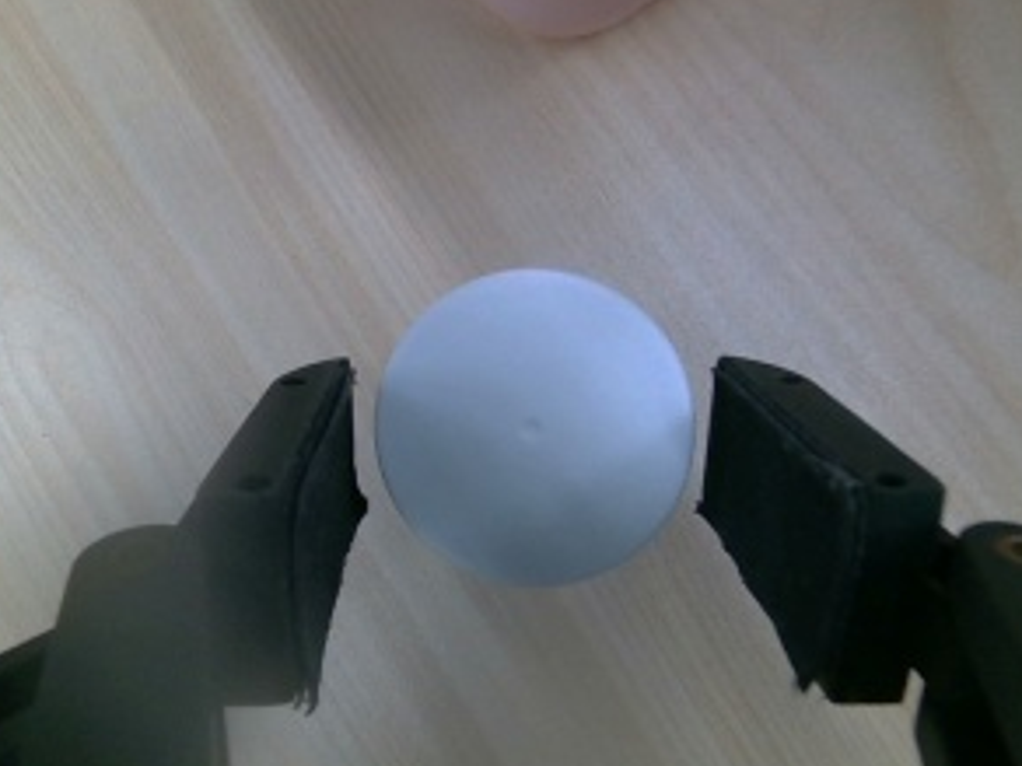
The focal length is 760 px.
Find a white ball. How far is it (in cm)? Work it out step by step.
Position in the image: (533, 396)
Endpoints: (535, 271), (535, 582)
Size in the image = 582 - 271 = 311 px
Physical size ≈ 3.9 cm
Depth = focal length × physical size / size in the image = 760 × 3.9 / 311 = 9.5 cm
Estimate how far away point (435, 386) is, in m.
0.10
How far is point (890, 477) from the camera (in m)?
0.07
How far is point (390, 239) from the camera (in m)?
0.15
